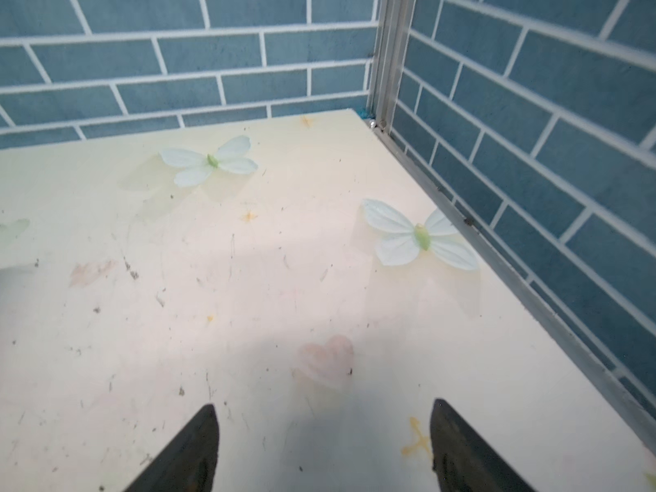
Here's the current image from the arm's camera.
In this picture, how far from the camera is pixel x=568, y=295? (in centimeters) 25 cm.
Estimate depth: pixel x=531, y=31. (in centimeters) 25 cm.
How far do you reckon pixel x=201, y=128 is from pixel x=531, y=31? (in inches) 14 in.
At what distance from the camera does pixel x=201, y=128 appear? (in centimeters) 37 cm.
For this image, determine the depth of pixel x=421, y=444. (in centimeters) 15 cm.
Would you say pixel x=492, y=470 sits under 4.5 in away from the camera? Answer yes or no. Yes.
